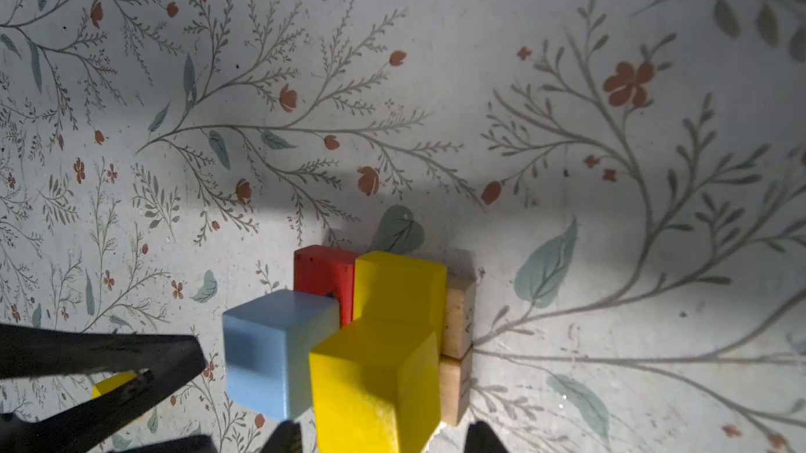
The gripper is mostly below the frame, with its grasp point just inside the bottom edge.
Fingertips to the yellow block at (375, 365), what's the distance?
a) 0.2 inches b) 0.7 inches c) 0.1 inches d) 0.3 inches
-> b)
